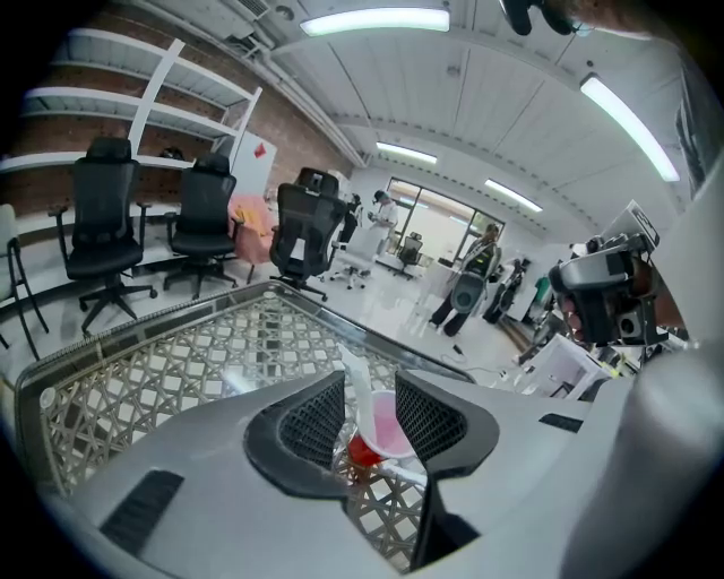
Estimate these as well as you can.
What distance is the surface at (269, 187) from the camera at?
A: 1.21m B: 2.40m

B

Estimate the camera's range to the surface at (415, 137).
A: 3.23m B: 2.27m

B

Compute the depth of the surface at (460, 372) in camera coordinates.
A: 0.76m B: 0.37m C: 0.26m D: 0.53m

B

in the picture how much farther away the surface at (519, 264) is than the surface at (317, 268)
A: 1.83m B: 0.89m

A

